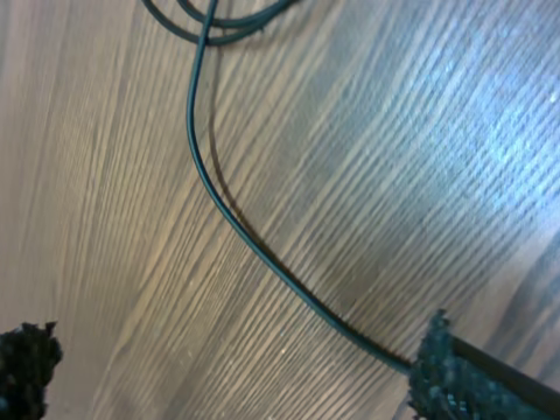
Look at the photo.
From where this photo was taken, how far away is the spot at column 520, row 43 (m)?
Around 0.137 m
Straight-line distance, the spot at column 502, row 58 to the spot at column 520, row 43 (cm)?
Around 0.6 cm
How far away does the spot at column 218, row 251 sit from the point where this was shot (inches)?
Around 9.0 in
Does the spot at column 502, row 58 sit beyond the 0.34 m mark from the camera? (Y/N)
N
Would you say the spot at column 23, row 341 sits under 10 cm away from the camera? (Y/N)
Y
